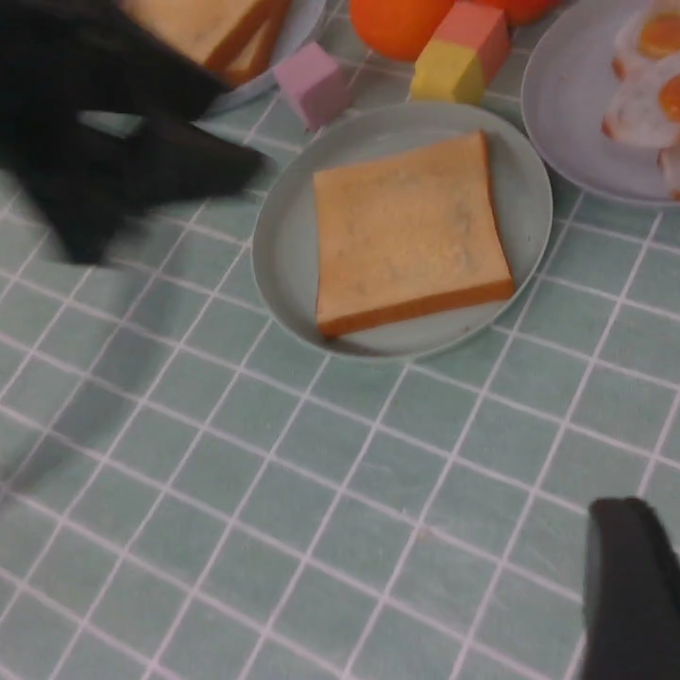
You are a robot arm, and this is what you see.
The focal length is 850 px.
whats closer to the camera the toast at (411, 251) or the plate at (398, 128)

the toast

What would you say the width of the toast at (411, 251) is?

around 10.5cm

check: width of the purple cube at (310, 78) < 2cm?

no

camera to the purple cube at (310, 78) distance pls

around 57.4cm

